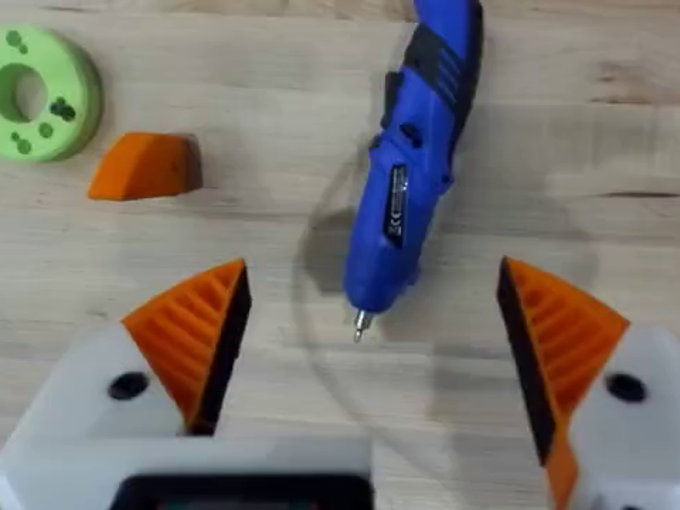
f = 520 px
Q: How far is the screwdriver at (408, 156) located from the disc at (30, 94) (cm)? No need to be exact.
A: ~27 centimeters
Q: How far does the disc at (30, 94) lie from the point of view of this shot (cm)? No need to be exact.
A: 37 centimeters or so.
Q: What's the spatial distance between the point at (70, 214) and the point at (180, 167) (cm)? No need to be exact.
A: That's roughly 10 centimeters.
Q: Depth-wise, which is further back, the screwdriver at (408, 156) or the point at (112, 471)?
A: The screwdriver at (408, 156) lies farther out.
Q: distance camera the point at (14, 61)
[cm] No need to be exact.
A: 34 centimeters, roughly.
